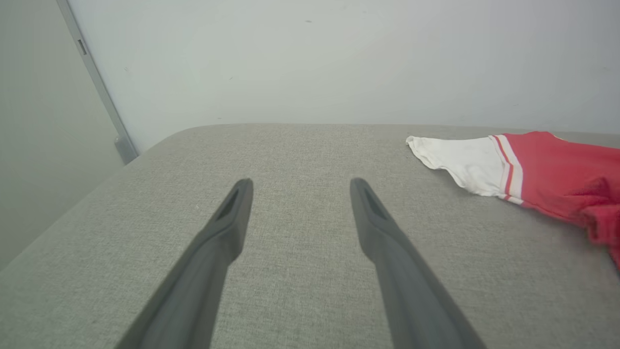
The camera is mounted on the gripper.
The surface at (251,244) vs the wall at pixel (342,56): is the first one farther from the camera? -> no
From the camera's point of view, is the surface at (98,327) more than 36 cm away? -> no
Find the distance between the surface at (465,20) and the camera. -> 47.9 cm
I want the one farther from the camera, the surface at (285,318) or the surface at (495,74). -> the surface at (495,74)
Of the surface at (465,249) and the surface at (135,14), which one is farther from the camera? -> the surface at (135,14)
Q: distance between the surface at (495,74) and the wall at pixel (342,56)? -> 34.3 cm
